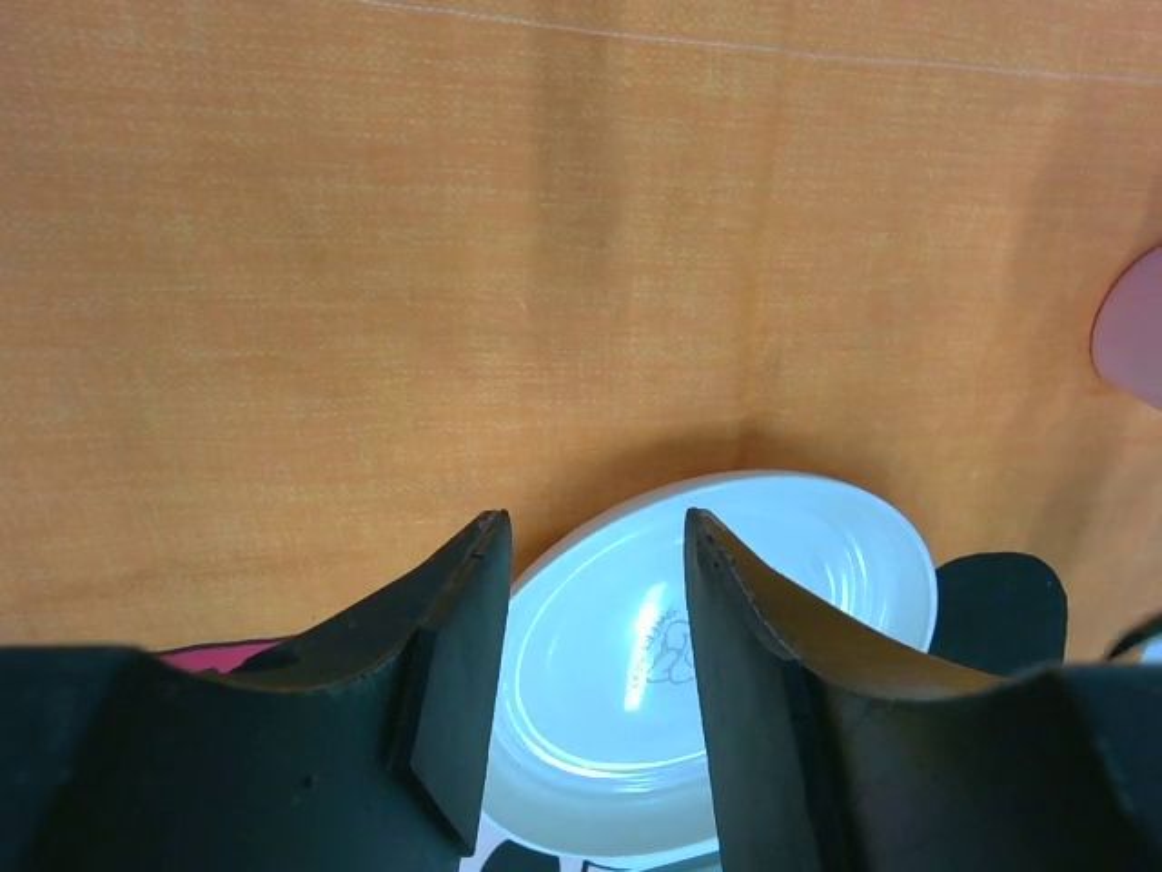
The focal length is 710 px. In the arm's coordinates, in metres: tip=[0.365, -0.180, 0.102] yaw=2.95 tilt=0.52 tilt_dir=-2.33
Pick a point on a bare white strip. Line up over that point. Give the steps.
Bare white strip: at (676, 40)
Spot straight below the gripper: (521, 396)
Error right in the picture ~ 0.045 m
Error up in the picture ~ 0.096 m
Picture right, in the arm's axes = (cos(yaw), sin(yaw)) = (cos(2.95), sin(2.95)) = (-0.982, 0.190)
Picture up, in the arm's axes = (-sin(yaw), cos(yaw)) = (-0.190, -0.982)
Move = error right * picture right + error up * picture up = 0.045 * (-0.982, 0.190) + 0.096 * (-0.190, -0.982) = (-0.062, -0.086) m
Goal = tip + move = (0.365, -0.180) + (-0.062, -0.086) = (0.303, -0.266) m
Distance to move = sqrt((-0.062)**2 + (-0.086)**2) = 0.106 m
Lined up before moving (within 0.02 m)? 0.106 >= 0.02, so no
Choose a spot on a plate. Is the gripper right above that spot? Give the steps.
Plate: at (600, 776)
Spot straight below the gripper: (521, 396)
Error right in the picture ~ 0.026 m
Error up in the picture ~ -0.185 m
Picture right, in the arm's axes = (cos(yaw), sin(yaw)) = (cos(2.95), sin(2.95)) = (-0.982, 0.190)
Picture up, in the arm's axes = (-sin(yaw), cos(yaw)) = (-0.190, -0.982)
Move = error right * picture right + error up * picture up = 0.026 * (-0.982, 0.190) + (-0.185) * (-0.190, -0.982) = (0.010, 0.187) m
Goal = tip + move = (0.365, -0.180) + (0.010, 0.187) = (0.375, 0.007) m
Distance to move = sqrt(0.010**2 + 0.187**2) = 0.187 m
Lined up (within 0.02 m)? 0.187 >= 0.02, so no
